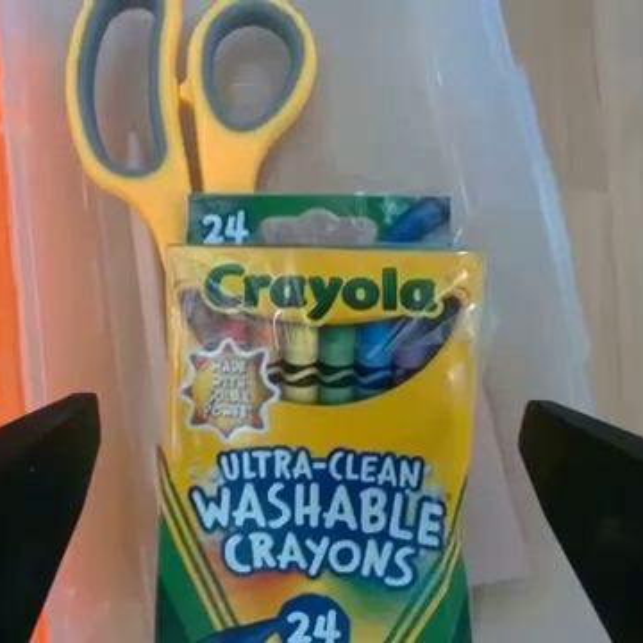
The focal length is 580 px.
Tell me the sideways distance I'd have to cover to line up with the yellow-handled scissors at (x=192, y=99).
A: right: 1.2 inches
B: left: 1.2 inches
B
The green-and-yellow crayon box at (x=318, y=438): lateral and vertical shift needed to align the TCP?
Right: 0.1 inches and down: 0.4 inches.
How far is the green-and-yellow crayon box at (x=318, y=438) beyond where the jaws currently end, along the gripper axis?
0.5 inches.
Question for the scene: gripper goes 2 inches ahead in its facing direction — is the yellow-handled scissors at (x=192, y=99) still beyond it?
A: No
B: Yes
B
